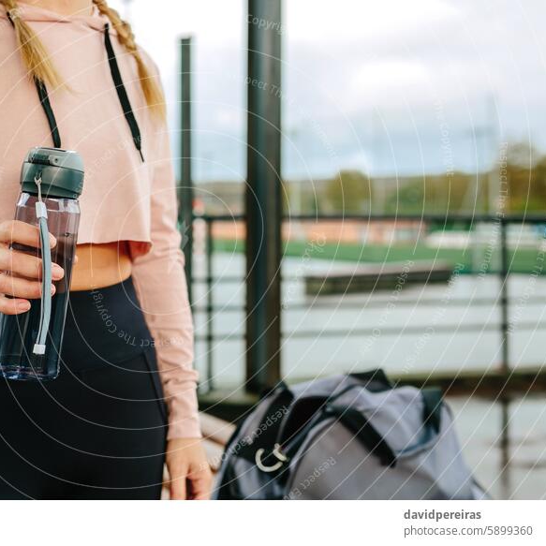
What's the camera's distance to the dark green bottle cap (m)? No need to be exact. Answer in a sentence. I'd say 1.3 m.
For the log: distance between the dark green bottle cap at 52,172 and the black leggings at 34,416 (m)? No need to be exact. Tell me briefly. 0.3 m or so.
Test: the dark green bottle cap width greater than 0.03 m? yep
hey which is further back, the black leggings at 34,416 or the gray gym bag
Answer in a sentence. The gray gym bag is more distant.
